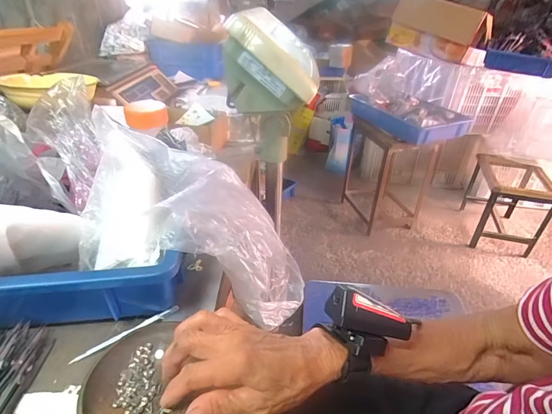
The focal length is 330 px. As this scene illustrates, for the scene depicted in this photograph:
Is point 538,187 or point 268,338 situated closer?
point 268,338

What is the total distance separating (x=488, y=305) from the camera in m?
1.19

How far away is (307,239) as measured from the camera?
1523 millimetres

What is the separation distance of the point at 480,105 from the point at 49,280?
5.951 feet

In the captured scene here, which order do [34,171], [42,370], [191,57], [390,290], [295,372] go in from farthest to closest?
[191,57] → [390,290] → [34,171] → [42,370] → [295,372]

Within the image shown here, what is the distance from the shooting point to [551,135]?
4.709 ft

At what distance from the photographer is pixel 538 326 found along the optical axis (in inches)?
10.42

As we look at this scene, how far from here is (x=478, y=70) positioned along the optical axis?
4.658 ft

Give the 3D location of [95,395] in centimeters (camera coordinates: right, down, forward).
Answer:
(-15.0, 15.6, 27.6)

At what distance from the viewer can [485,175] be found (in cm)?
155.5

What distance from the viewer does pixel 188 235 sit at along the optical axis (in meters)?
0.33

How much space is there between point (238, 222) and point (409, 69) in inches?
71.08

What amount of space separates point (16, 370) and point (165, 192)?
0.713 feet

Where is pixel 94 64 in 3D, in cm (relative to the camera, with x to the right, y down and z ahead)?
(-61.8, -48.5, 113.2)

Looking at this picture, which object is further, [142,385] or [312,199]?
[312,199]

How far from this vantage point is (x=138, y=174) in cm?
40.8

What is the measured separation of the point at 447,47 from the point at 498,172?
65.8 centimetres

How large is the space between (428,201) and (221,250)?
66.28 inches

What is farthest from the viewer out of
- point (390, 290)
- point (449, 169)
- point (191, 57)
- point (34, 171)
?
point (449, 169)

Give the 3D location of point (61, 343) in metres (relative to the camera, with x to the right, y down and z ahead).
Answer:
(-0.219, 0.140, 0.339)

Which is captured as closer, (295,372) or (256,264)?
(295,372)

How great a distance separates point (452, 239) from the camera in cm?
152.0

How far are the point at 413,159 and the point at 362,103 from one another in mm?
610
